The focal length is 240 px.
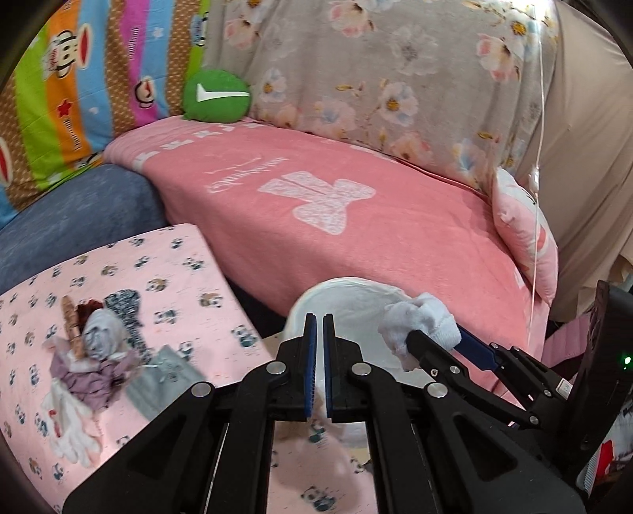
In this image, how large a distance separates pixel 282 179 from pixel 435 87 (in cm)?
65.3

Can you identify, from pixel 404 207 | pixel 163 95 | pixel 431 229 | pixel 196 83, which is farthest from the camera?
pixel 196 83

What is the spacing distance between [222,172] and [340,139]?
608mm

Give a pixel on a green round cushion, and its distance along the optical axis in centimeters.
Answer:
[215,95], 86.3 centimeters

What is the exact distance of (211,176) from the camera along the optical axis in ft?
1.665

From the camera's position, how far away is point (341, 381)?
0.249 feet

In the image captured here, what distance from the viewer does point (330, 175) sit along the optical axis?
63.6cm

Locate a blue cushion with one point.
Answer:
(71, 213)

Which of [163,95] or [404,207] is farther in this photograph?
[163,95]

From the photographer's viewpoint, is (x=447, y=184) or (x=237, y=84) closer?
(x=447, y=184)

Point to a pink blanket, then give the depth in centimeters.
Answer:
(356, 205), 53.5 centimeters

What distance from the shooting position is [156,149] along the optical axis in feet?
1.977

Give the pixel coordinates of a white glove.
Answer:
(67, 411)

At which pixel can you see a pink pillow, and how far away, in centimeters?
(525,233), 47.6 centimeters

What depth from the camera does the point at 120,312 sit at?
0.776ft

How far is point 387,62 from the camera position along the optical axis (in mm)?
645

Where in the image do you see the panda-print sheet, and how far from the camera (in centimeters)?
(165,277), 33.2 centimeters

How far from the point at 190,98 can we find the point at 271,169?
742 mm

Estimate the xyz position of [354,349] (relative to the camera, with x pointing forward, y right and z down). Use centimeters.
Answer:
(9.4, 1.3, 3.7)

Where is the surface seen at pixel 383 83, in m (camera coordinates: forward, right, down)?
(0.707, 0.226, -0.647)

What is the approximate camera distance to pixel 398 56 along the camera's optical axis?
613mm

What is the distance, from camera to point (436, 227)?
542mm

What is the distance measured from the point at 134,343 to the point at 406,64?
3.439ft
